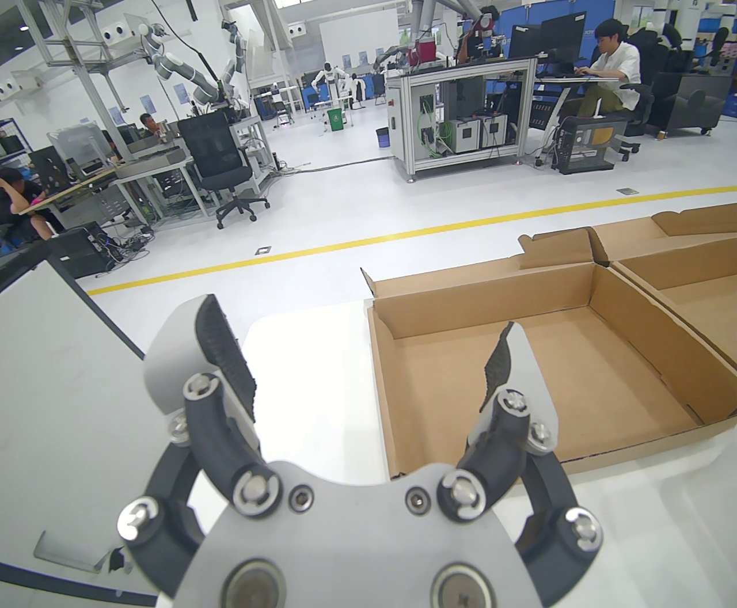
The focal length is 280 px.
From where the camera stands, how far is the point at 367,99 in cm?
585.4

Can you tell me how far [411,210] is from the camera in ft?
7.815

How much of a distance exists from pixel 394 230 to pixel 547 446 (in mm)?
2213

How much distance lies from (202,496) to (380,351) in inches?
9.46

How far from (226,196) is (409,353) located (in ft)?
11.697

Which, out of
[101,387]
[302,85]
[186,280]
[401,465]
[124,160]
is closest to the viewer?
[401,465]

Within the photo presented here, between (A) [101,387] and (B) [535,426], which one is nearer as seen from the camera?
(B) [535,426]

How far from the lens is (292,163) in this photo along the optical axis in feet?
13.877

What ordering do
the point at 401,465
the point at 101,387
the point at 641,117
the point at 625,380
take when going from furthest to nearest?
1. the point at 641,117
2. the point at 101,387
3. the point at 625,380
4. the point at 401,465

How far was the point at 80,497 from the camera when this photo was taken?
339mm

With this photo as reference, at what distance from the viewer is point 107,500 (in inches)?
14.64

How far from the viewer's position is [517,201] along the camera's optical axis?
7.210 feet

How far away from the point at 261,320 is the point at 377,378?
297 mm

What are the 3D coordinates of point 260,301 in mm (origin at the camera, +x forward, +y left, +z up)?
(1768, 636, 44)

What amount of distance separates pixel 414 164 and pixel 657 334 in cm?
298.3

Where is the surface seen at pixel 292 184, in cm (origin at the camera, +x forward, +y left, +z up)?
(355.8, 86.8, 161.4)

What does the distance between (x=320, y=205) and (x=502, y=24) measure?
2938mm

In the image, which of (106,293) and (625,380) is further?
(106,293)

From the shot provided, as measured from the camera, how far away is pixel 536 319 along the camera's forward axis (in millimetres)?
382

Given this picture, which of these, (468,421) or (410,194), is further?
(410,194)

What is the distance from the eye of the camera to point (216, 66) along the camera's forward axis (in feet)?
10.851

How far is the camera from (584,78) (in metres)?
2.191

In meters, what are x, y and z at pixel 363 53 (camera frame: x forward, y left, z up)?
(5.115, -0.070, 4.957)
